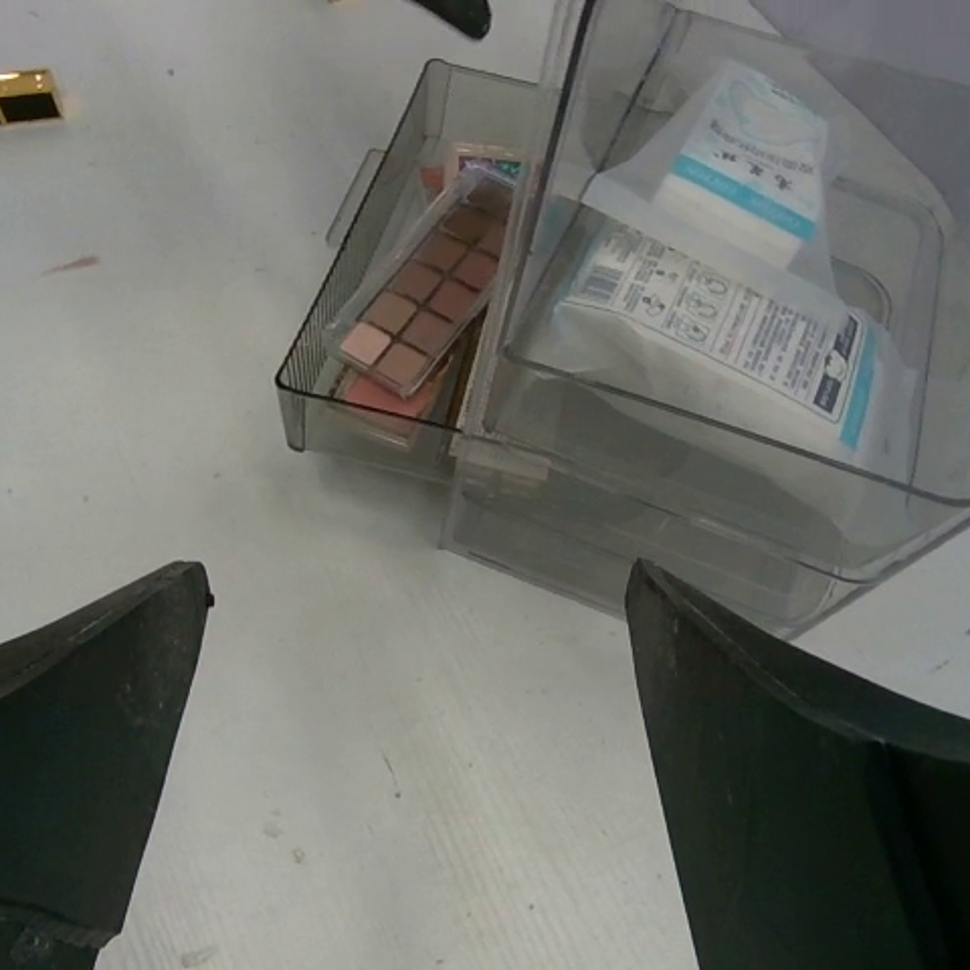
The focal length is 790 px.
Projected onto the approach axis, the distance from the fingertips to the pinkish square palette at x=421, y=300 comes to 23 cm.
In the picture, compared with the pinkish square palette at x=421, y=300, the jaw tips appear lower.
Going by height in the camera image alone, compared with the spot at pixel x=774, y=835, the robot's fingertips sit higher.
